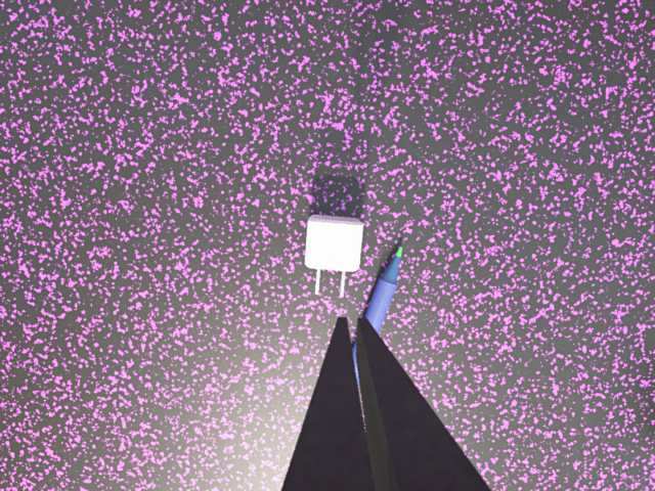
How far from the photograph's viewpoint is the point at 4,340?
0.793 ft

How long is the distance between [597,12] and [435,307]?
0.166 metres

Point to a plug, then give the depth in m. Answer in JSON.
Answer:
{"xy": [334, 244], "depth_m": 0.208}

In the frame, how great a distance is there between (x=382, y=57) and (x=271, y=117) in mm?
62

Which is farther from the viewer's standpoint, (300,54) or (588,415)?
(588,415)

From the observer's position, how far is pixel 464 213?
229 millimetres

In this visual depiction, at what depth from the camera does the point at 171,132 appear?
0.223m

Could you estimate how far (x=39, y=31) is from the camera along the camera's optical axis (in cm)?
21.6

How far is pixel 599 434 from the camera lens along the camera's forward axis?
250 mm

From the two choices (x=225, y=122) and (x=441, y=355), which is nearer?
(x=225, y=122)

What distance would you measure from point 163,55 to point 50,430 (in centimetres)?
21.7

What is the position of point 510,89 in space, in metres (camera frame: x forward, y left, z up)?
(0.219, -0.092, 0.078)

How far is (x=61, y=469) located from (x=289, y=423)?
13.6 cm

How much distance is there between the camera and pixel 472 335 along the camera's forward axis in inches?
9.46

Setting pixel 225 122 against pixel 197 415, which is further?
pixel 197 415

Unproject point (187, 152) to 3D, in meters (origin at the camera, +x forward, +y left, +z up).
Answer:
(0.225, 0.072, 0.048)

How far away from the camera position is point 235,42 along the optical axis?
0.216 meters

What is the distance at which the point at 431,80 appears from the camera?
0.717 feet
